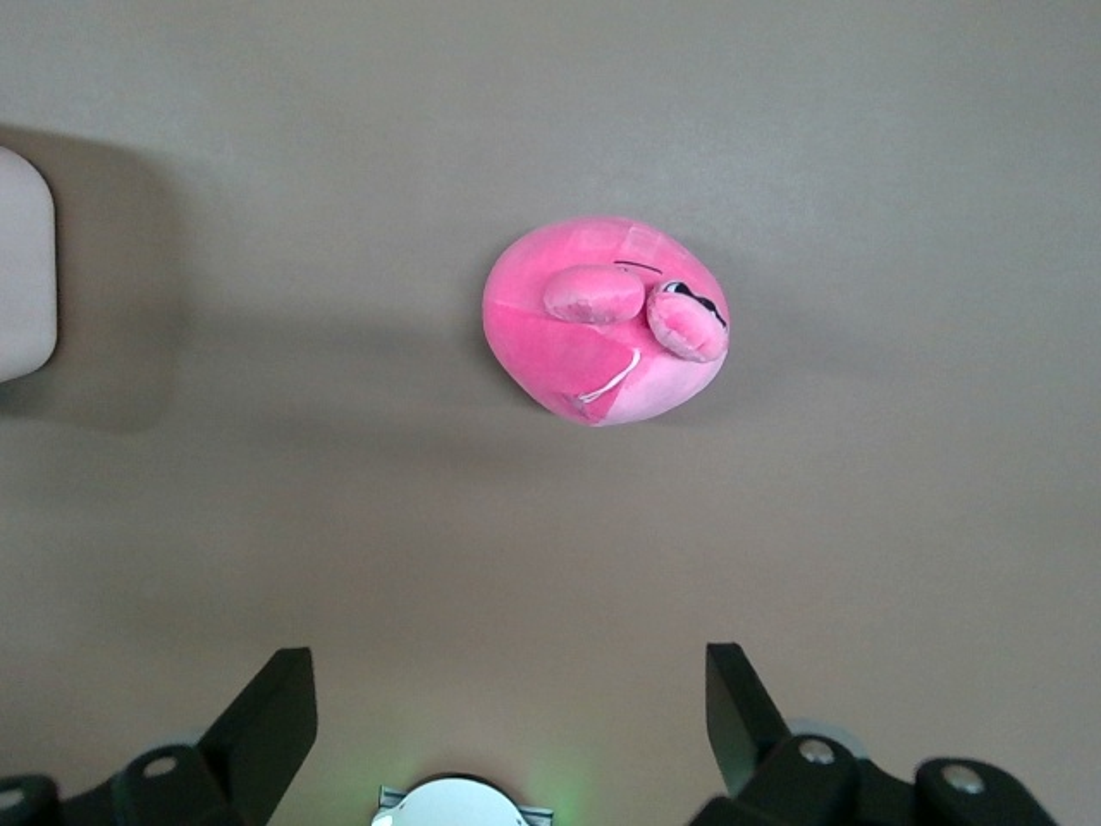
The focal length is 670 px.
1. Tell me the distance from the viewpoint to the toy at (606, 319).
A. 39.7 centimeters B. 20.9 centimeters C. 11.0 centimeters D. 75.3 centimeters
A
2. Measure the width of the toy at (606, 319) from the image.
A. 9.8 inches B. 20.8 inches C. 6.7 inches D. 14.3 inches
C
